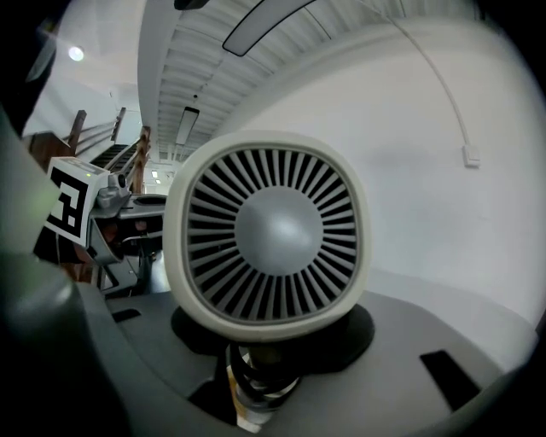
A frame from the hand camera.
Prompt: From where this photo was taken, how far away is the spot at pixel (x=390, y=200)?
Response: Depth: 48.1 centimeters.

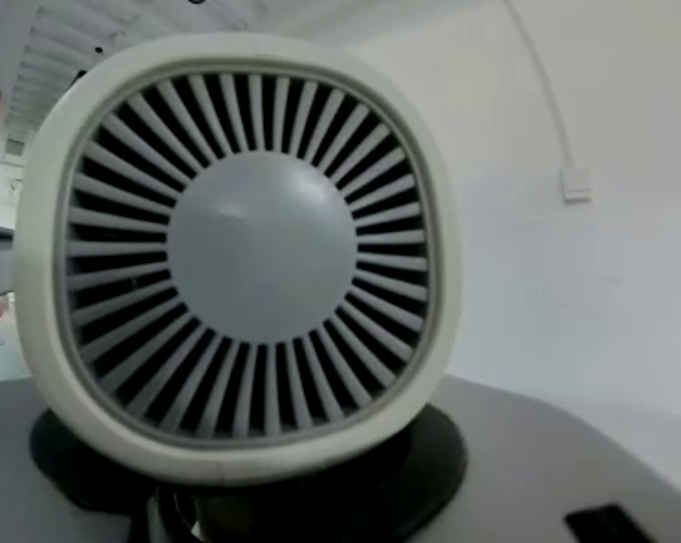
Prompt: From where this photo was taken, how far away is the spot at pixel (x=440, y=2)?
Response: Depth: 80.5 centimeters.

